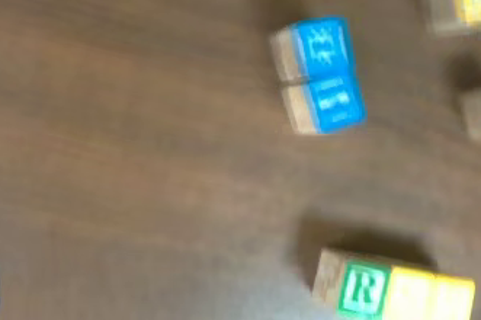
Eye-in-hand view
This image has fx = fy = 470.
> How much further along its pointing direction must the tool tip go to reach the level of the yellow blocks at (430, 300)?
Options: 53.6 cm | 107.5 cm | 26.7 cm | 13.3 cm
13.3 cm
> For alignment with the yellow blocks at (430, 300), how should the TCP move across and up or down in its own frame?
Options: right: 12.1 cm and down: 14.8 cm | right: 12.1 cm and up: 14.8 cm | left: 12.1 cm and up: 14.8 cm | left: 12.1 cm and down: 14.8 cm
right: 12.1 cm and down: 14.8 cm
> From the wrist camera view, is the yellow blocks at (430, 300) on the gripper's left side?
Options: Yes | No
No
